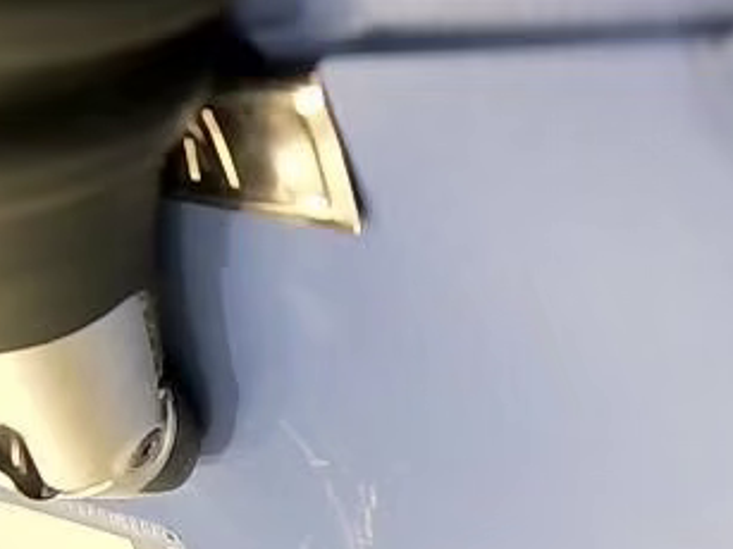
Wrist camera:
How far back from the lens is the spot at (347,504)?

approximately 108 millimetres

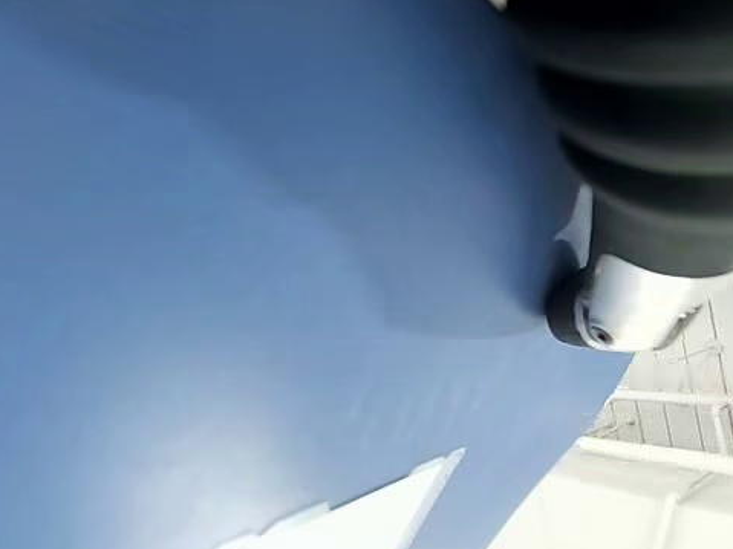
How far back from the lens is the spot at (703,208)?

approximately 68 millimetres

